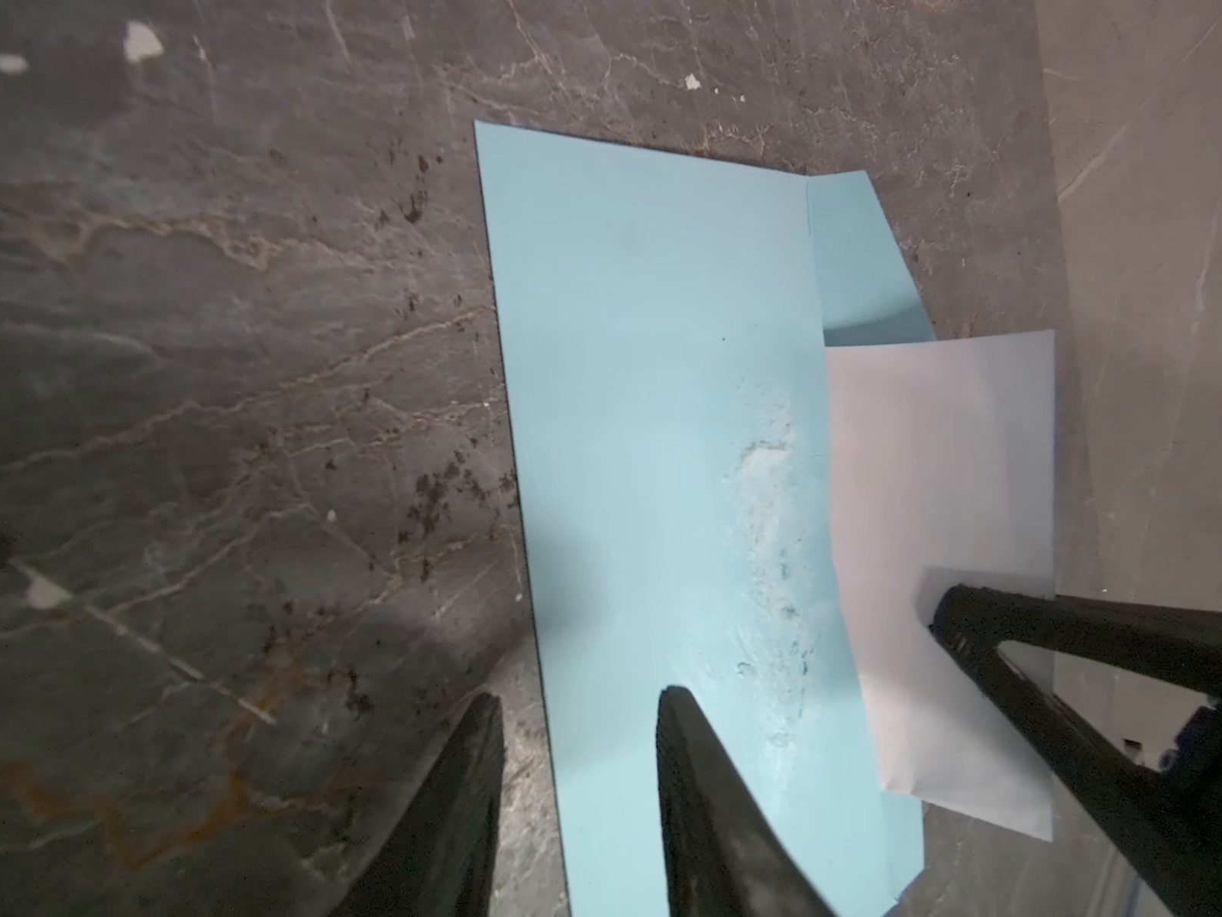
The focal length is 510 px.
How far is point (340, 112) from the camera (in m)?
0.10
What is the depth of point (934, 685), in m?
0.15
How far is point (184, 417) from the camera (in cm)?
8.0
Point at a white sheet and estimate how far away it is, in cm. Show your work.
Pixel: (944, 491)
Opposite edges: (940, 341), (950, 810)
Span in the image = √((950 − 940)² + (810 − 341)²) = 469 px
Physical span ≈ 12.6 cm
Depth = focal length × physical span / span in the image = 510 × 12.6 / 469 = 13.7 cm
